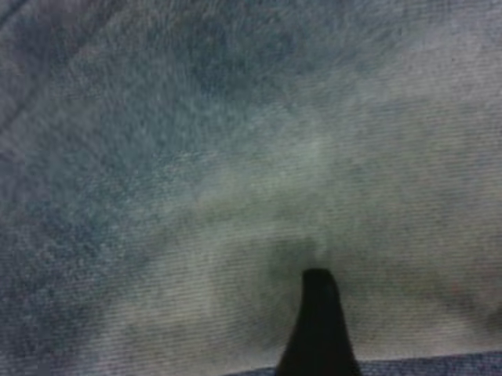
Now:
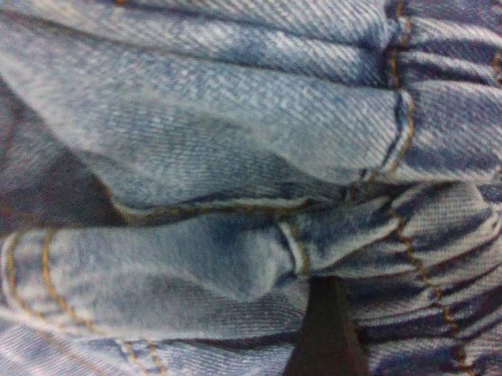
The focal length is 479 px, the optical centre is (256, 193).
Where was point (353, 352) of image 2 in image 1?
on the gripper
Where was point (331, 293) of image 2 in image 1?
on the gripper
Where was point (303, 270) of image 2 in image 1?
moved
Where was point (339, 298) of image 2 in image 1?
on the gripper
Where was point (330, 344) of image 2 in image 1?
on the gripper
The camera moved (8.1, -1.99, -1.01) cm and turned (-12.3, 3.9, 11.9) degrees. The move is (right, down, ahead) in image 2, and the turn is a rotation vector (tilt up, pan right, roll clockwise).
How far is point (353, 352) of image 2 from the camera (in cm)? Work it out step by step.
Match in image 1: it moves with the camera, so can't triangulate
Depth: about 8.8 cm
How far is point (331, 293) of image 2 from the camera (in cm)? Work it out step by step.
Match in image 1: it moves with the camera, so can't triangulate
Depth: about 10.8 cm
